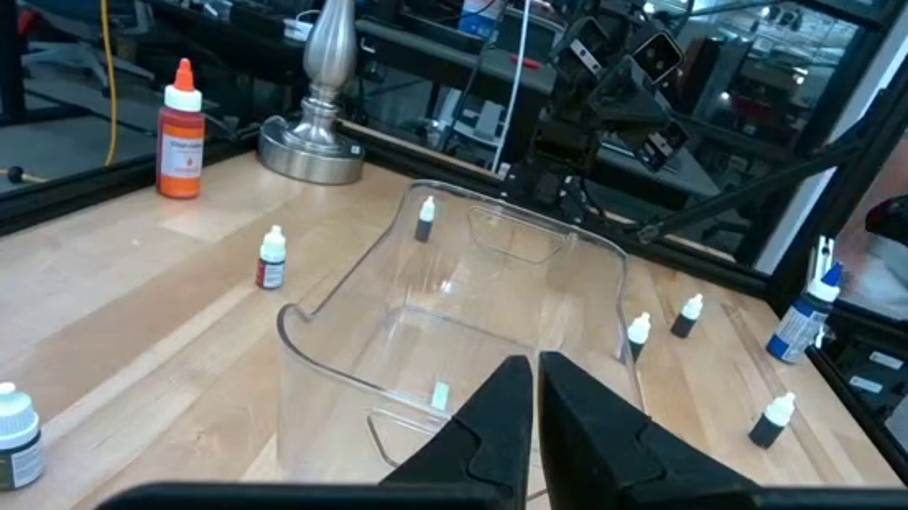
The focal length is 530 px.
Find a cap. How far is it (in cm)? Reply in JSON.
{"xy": [7, 423], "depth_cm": 21.0}
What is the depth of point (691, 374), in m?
0.50
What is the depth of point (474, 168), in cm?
79.3
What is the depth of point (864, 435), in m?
0.50
